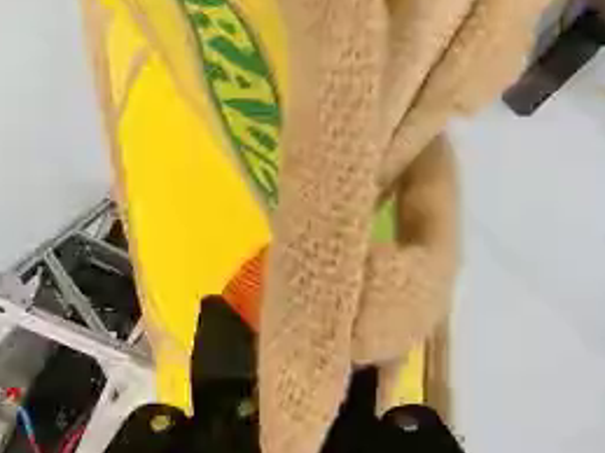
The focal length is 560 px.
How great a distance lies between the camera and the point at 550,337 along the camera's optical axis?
4.115ft

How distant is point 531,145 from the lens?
3.725ft

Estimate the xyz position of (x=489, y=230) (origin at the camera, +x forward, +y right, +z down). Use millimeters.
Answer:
(1184, 385, 6)

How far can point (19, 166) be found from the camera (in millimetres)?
1133

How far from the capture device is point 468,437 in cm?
132.4

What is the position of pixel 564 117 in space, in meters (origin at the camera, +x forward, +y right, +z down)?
(1.120, 0.516, -0.216)

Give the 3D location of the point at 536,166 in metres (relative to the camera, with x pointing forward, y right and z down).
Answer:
(1.148, 0.470, -0.121)

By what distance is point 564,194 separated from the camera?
116.5cm

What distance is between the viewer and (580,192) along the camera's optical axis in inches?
45.84

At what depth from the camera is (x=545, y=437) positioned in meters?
1.324

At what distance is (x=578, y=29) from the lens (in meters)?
1.030

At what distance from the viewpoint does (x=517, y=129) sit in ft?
3.693
